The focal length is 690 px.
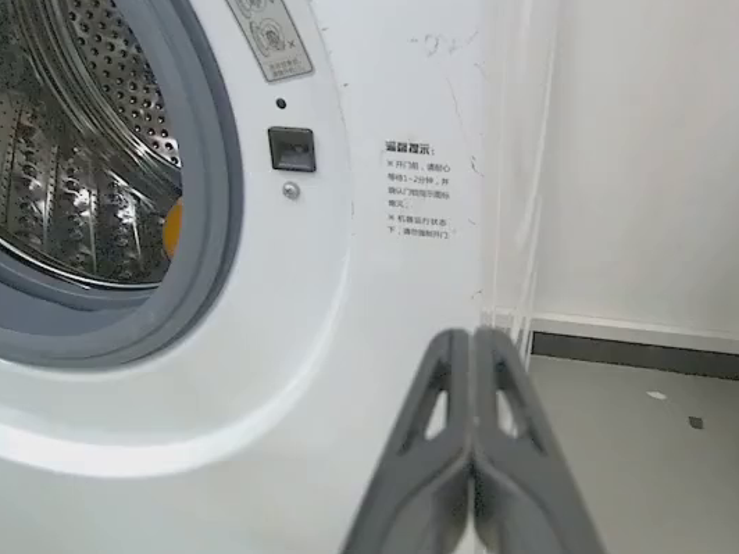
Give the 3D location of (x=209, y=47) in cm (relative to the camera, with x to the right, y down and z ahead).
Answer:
(-7.5, -10.9, 34.4)

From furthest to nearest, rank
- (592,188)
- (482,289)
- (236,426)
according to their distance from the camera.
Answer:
(592,188)
(236,426)
(482,289)

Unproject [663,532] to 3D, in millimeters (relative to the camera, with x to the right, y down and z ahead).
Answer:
(316, 277, 690)

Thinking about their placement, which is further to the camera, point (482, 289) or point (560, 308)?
point (560, 308)

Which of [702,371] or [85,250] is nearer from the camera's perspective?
[85,250]

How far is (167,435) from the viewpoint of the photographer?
0.49m

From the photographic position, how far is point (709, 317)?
84.5cm

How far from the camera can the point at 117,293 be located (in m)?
0.55

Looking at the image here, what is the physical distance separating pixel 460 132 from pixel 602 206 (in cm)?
58.0

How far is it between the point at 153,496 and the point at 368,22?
0.37m

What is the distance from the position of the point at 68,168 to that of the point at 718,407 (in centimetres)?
81.2

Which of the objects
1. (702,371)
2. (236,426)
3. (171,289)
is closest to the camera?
(171,289)

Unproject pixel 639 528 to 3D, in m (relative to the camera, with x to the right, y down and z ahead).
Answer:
(0.292, 0.274, 0.697)

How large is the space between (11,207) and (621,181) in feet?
2.10

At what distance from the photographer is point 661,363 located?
0.90 m

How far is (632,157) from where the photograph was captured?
0.78 metres

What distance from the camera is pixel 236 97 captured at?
0.35 meters

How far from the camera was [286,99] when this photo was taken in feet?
1.11

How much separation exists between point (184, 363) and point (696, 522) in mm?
572

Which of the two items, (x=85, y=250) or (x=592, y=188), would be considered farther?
(x=592, y=188)

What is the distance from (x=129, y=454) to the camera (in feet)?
1.67

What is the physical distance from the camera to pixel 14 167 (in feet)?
2.23

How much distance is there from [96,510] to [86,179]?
350 mm
